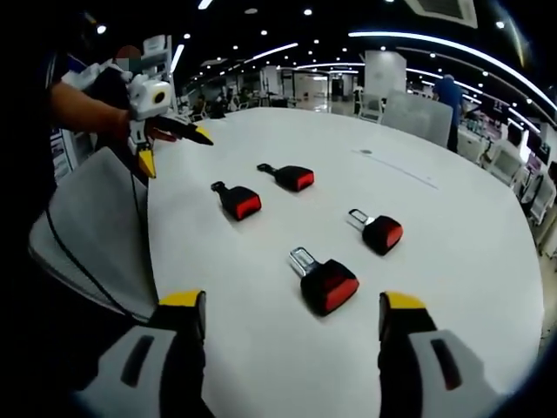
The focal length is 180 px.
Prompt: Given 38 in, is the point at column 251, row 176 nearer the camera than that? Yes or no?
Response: yes

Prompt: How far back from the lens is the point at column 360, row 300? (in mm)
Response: approx. 172 mm

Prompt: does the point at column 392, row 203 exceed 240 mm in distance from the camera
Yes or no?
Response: yes

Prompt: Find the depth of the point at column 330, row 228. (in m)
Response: approx. 0.262 m

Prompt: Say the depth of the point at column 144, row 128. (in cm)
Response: approx. 21.7 cm

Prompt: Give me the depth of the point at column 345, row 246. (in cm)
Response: approx. 23.5 cm

